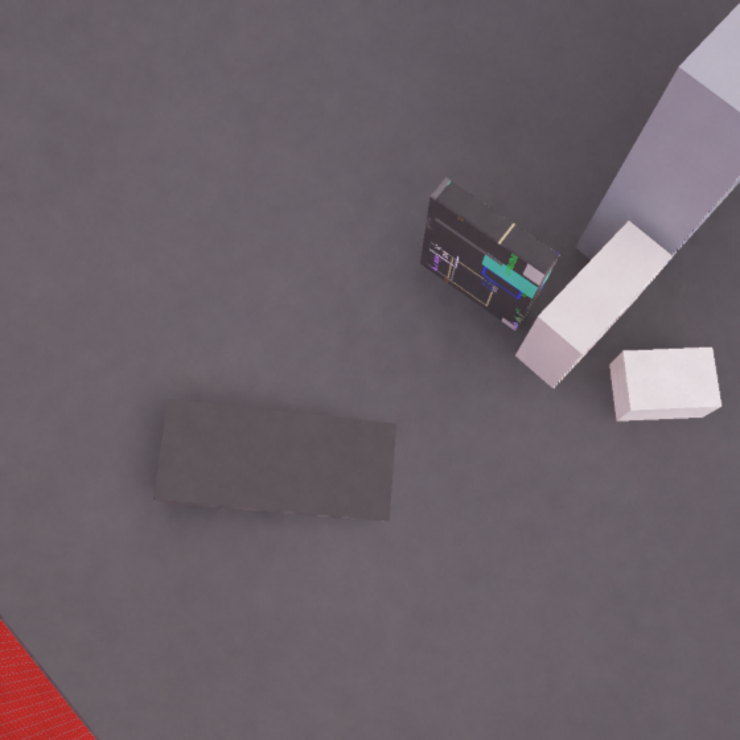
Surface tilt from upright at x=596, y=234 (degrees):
0
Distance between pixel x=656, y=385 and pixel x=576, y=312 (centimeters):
6
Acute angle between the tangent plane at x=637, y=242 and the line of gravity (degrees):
90
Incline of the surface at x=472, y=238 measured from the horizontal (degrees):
90
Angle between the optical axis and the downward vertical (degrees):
15
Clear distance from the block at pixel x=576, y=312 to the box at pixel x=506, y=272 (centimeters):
1
